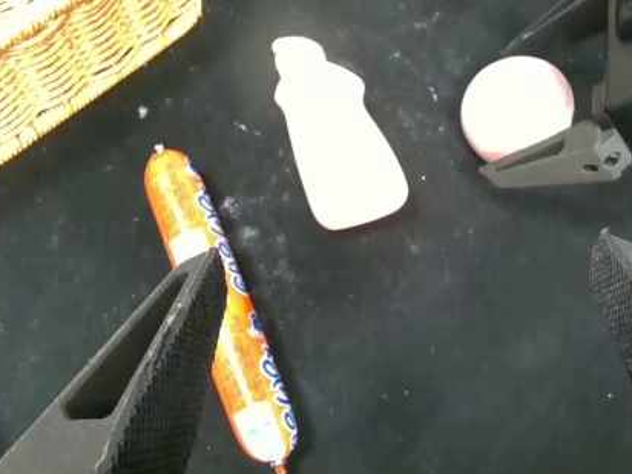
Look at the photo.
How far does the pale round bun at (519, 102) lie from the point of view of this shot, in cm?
Depth: 29.1 centimeters.

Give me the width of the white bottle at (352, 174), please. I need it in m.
My estimate is 0.047 meters.

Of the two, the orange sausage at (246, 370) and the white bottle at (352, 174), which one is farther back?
I'd go with the white bottle.

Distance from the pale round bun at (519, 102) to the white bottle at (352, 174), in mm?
About 112 millimeters apart.

